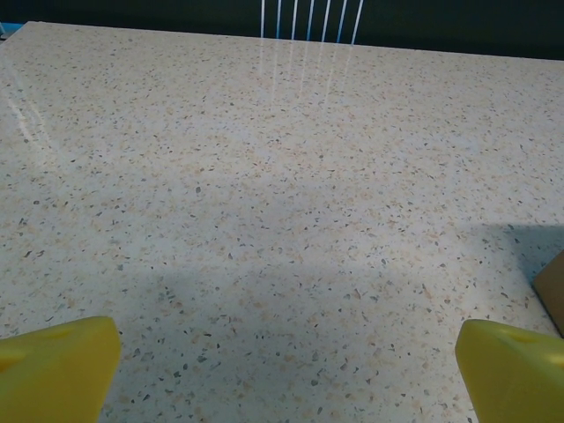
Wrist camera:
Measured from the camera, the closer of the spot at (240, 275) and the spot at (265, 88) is the spot at (240, 275).
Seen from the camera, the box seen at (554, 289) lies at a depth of 18.2 cm.
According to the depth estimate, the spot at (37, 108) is 27.4 cm from the camera.
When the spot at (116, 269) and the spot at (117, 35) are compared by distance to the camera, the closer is the spot at (116, 269).
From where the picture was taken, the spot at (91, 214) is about 20.9 cm away.
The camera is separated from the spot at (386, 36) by 41.4 cm.
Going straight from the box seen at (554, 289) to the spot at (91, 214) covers 26.7 cm.
